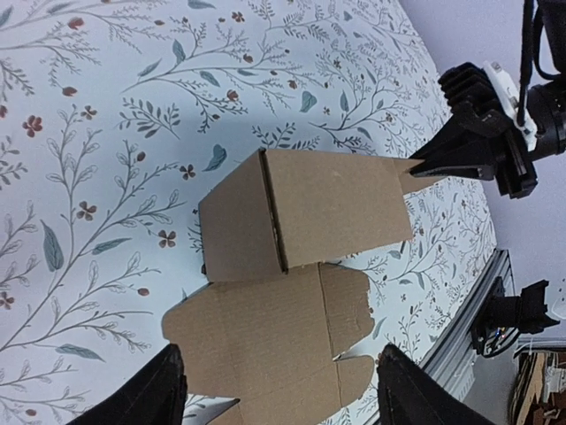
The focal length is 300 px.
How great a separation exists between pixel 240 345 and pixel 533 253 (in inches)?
28.78

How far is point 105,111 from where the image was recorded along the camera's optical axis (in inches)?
7.76

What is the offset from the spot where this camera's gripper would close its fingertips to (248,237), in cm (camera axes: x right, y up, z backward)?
(-1.8, 3.6, -7.2)

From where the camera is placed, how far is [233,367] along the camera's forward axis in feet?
0.691

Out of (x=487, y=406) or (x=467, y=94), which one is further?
(x=487, y=406)

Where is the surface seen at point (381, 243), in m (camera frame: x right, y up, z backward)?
(0.063, -0.022, -0.182)

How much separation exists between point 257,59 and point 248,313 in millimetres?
245

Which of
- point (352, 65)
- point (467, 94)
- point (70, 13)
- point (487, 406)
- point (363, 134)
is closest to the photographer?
point (467, 94)

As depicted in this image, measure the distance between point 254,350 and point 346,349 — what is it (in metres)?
0.103

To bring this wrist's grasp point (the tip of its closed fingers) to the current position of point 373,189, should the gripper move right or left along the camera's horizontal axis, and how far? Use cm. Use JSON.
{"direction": "right", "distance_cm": 6.0}

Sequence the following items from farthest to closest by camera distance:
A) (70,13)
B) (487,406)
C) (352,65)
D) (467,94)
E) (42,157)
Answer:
1. (487,406)
2. (352,65)
3. (70,13)
4. (42,157)
5. (467,94)

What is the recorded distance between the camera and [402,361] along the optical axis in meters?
0.078

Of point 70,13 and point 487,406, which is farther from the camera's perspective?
point 487,406

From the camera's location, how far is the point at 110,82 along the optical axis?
202mm

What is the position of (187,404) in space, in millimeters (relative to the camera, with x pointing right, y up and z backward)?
(-69, -147, -186)

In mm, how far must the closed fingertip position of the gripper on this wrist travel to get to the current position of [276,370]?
160

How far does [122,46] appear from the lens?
21.1cm

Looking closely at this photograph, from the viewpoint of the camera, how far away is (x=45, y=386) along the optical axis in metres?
0.135

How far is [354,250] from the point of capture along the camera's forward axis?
0.166 meters

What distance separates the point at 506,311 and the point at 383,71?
0.484 metres

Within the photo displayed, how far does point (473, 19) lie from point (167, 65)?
674mm

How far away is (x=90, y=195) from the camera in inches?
7.20

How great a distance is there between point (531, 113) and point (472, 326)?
0.419 metres

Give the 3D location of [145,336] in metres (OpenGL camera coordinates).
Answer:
(-0.095, -0.090, -0.184)

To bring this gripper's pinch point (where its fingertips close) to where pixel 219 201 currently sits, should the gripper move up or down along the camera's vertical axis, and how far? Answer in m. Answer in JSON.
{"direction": "up", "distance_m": 0.057}

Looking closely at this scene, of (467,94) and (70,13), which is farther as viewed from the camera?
(70,13)

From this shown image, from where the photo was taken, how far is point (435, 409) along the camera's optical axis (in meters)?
0.055
